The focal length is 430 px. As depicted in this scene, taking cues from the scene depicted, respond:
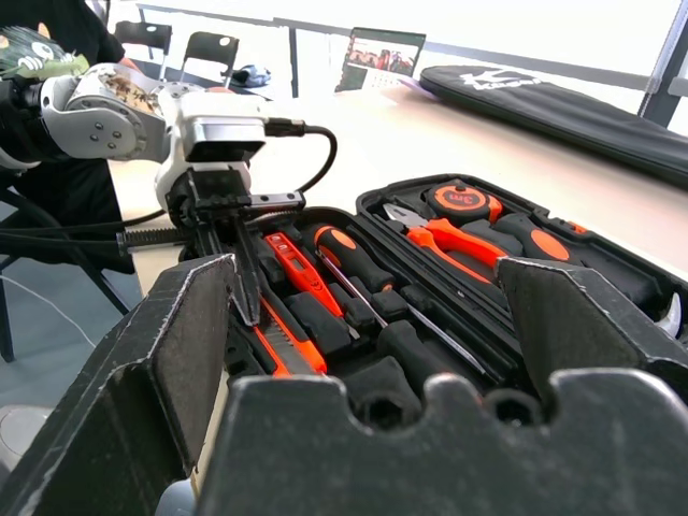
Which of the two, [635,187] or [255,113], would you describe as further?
[635,187]

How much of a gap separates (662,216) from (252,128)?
1.333 ft

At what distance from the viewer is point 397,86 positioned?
33.60 inches

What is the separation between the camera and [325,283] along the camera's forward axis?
28.9 centimetres

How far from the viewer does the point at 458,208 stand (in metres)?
0.361

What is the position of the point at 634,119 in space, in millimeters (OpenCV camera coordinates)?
(388, -174, 559)

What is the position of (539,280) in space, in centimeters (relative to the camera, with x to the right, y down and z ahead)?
(4.0, 0.6, 8.5)

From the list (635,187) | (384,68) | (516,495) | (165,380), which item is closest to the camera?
(516,495)

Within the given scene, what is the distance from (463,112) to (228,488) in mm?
741

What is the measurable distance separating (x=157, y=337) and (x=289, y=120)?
204 millimetres

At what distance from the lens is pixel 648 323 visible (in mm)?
63

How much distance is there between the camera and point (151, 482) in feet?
0.210

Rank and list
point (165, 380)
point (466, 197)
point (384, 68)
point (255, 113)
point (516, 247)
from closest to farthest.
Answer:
point (165, 380) → point (255, 113) → point (516, 247) → point (466, 197) → point (384, 68)

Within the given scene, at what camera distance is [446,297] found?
0.856 feet

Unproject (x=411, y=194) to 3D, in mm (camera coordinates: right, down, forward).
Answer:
(64, -53, 392)

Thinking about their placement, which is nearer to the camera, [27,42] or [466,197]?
[466,197]

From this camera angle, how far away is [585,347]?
6.9cm

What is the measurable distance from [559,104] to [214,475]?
697 mm

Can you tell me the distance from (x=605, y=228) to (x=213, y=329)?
1.342ft

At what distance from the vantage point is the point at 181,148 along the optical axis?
250 millimetres

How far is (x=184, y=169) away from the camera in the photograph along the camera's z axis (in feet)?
0.859

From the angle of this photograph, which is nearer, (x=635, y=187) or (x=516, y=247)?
(x=516, y=247)
